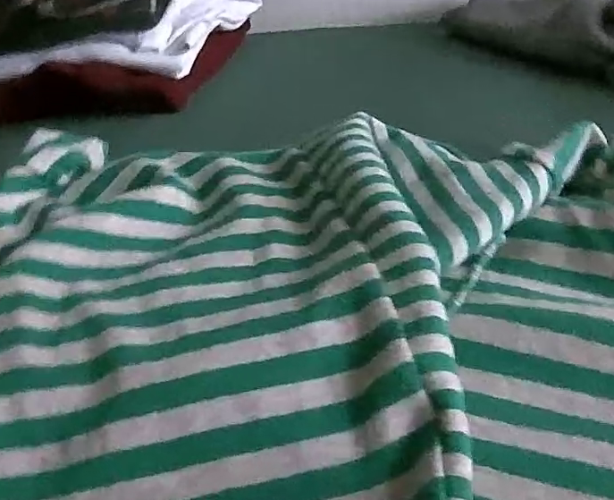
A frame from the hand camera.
Which is the more distant of the point at 35,329 and the point at 286,123? -> the point at 286,123
Of the point at 438,165 and the point at 377,44, which sits deeper in the scene? -> the point at 377,44
Can you see whether the point at 434,46 or the point at 559,105 is farther from the camera? -> the point at 434,46
what is distance of the point at 306,288 to the camera
A rough figure will do. -> 9 in
How far is the point at 559,105 from the point at 438,165? A rough figure will do. -> 7 in
How far off is the point at 377,44 from the point at 434,46? A rough figure will do. -> 2 in
